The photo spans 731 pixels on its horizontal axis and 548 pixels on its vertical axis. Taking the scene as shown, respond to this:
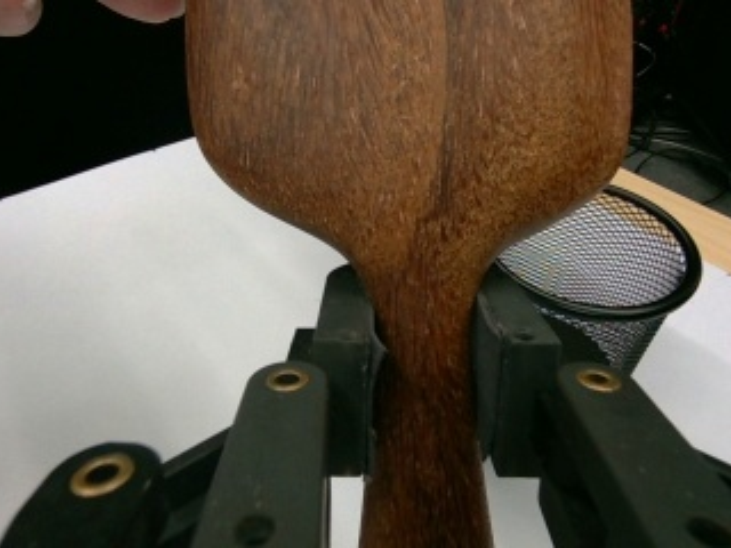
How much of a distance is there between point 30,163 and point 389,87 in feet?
2.352

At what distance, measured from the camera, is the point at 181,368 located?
10.93 inches

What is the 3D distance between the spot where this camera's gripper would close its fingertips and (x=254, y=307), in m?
0.215

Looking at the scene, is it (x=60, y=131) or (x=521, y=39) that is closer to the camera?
(x=521, y=39)

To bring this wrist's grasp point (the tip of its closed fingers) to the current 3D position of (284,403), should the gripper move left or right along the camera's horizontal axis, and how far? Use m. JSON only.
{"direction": "left", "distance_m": 0.021}

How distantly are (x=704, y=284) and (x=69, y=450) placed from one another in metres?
0.381

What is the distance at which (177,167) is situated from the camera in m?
0.429

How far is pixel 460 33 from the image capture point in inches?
3.04

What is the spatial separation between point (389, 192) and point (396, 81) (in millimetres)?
18

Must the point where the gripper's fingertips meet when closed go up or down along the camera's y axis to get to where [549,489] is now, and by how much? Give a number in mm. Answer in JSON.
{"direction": "down", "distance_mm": 25}

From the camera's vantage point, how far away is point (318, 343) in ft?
0.244

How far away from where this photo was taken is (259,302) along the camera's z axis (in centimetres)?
31.4

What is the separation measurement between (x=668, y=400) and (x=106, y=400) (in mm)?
296

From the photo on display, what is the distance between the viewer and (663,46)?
166.4cm

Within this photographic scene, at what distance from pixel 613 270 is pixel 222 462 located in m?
0.228

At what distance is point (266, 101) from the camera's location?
0.082m

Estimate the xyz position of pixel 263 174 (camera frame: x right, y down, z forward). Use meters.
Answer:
(-0.017, -0.017, 0.085)

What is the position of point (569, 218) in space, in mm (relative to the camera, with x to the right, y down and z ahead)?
(100, -27, 240)

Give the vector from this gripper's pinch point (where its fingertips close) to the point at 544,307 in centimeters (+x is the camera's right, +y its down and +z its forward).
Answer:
(5.5, 0.6, 6.8)

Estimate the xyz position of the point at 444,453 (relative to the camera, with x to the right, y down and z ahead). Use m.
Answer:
(0.013, 0.029, 0.081)

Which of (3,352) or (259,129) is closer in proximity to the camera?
(259,129)

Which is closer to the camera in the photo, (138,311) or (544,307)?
(544,307)

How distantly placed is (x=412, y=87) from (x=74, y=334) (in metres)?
0.290

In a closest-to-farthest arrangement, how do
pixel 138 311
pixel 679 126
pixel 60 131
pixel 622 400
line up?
pixel 622 400 < pixel 138 311 < pixel 60 131 < pixel 679 126

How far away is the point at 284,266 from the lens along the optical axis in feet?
1.111

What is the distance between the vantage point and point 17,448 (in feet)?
0.803

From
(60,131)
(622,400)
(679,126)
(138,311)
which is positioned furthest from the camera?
(679,126)
